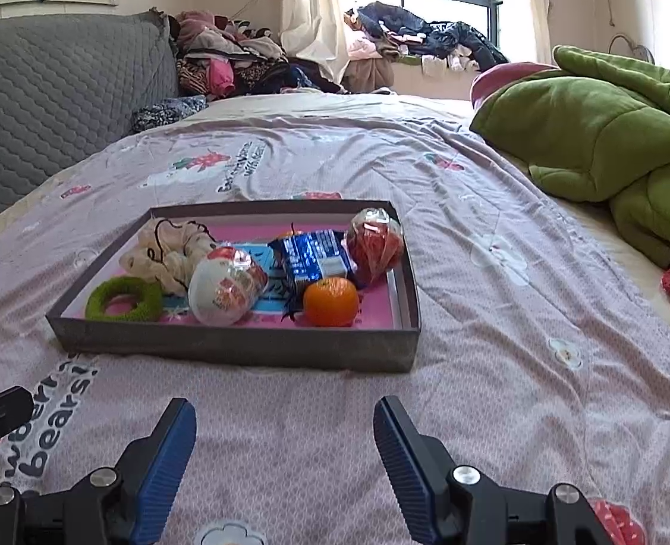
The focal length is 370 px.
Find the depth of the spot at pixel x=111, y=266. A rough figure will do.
roughly 13 inches
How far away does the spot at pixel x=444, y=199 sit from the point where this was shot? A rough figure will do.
roughly 19 inches
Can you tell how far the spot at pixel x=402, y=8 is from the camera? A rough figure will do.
roughly 101 inches
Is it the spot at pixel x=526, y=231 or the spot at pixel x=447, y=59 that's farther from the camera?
the spot at pixel x=447, y=59
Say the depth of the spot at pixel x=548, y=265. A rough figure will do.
roughly 13 inches
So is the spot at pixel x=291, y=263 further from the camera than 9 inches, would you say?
yes
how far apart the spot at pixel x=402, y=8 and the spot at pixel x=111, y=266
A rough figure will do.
roughly 132 inches
